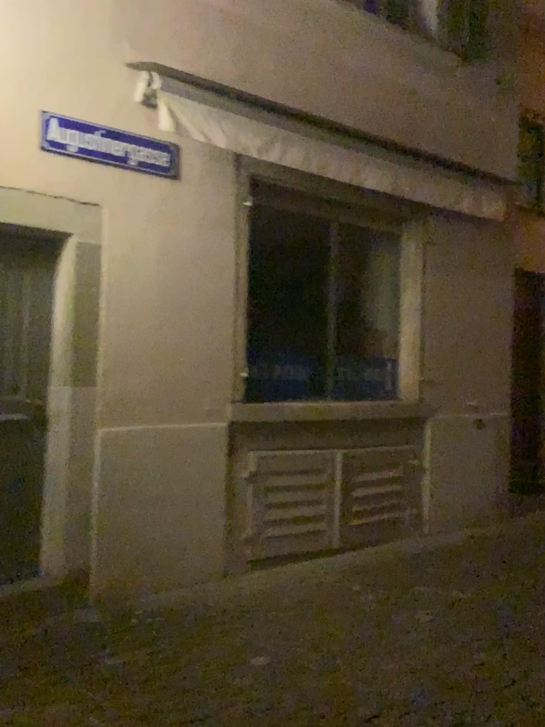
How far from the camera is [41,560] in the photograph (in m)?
4.59

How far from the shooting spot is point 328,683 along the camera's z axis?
375 centimetres

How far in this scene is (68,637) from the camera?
410 cm

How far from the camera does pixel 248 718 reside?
11.1ft

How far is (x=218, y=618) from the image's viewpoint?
4.47 metres

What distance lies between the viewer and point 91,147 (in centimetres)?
465

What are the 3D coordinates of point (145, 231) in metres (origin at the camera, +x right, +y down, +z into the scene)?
(-0.76, -0.79, 4.91)

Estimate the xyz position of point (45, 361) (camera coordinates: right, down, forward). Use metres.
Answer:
(-1.26, -0.01, 4.59)

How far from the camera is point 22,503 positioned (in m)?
4.57

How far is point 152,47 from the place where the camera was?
16.2ft

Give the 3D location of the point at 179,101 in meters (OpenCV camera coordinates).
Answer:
(-0.55, -1.56, 4.86)

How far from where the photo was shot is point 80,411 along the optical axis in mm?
4708

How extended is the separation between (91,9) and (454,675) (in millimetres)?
4051

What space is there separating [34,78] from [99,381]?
1.69 metres
